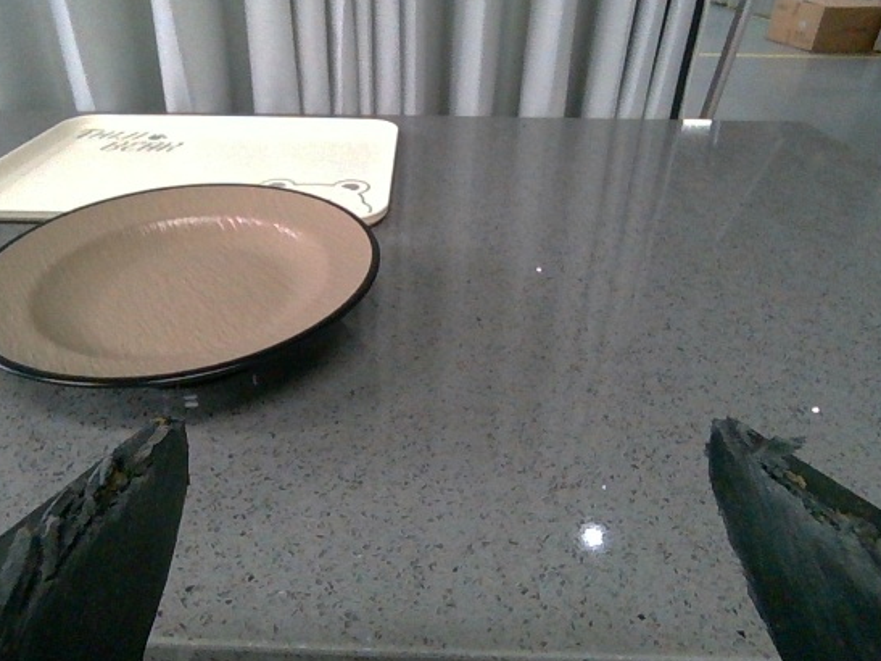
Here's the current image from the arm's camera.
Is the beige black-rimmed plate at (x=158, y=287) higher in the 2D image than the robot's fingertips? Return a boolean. true
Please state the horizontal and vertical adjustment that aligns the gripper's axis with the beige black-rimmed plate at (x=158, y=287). 14.4 centimetres left, 12.2 centimetres down
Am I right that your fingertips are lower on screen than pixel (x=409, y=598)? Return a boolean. false
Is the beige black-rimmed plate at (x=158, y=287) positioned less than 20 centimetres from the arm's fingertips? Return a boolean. false
